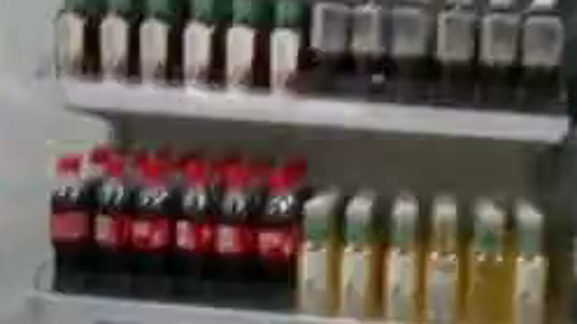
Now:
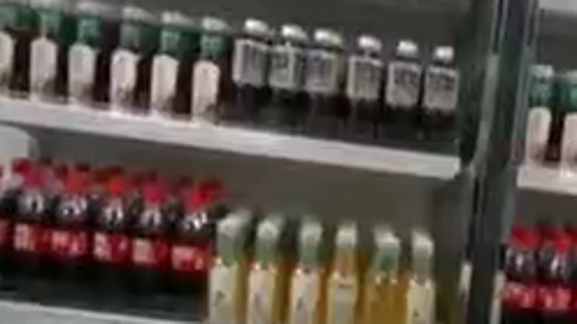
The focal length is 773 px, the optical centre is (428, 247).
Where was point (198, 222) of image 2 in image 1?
[285, 204]
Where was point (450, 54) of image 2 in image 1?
[551, 2]
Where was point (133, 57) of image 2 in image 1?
[206, 30]
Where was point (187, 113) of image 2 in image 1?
[266, 86]
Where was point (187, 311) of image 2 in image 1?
[278, 300]
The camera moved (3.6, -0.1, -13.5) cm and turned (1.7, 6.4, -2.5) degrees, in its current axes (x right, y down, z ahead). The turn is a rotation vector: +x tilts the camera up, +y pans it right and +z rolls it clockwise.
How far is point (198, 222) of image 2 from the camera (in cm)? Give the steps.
Same point in image 1: (285, 204)
Lens distortion: small
Without the rotation = (285, 204) rotated by (-1.7, -6.4, 2.5) degrees = (195, 218)
Disparity in y = 218 - 222 = -4 px, too small to triangulate
Depth ≈ 140.1 cm
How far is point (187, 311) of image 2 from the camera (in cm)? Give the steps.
Same point in image 1: (278, 300)
Lens distortion: small
Without the rotation = (278, 300) rotated by (-1.7, -6.4, 2.5) degrees = (183, 316)
Disparity in y = 316 - 311 = 5 px, too small to triangulate
Depth ≈ 140.0 cm
